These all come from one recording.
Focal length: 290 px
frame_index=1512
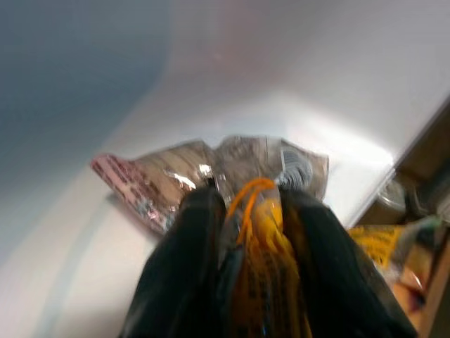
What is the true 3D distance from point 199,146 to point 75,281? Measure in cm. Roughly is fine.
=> 7
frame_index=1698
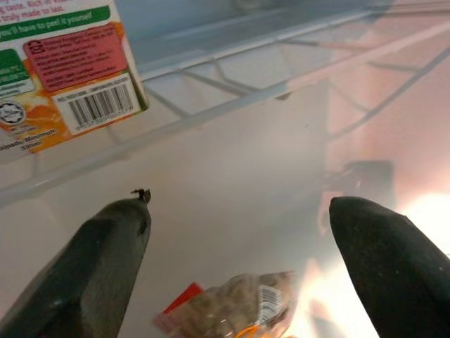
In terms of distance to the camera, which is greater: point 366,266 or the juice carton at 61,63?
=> juice carton at 61,63
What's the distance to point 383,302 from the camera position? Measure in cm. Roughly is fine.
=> 7
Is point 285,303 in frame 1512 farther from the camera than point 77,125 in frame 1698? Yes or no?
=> No
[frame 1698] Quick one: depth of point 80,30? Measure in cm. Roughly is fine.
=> 10
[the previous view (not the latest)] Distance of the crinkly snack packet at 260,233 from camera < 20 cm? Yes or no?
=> Yes
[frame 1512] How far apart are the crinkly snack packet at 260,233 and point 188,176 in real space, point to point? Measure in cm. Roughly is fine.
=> 4
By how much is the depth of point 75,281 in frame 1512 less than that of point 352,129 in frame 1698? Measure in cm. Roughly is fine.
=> 20
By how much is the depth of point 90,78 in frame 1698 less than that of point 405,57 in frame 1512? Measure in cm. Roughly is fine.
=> 8
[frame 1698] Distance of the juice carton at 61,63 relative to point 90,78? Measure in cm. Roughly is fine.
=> 1
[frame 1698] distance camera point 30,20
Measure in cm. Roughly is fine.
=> 10
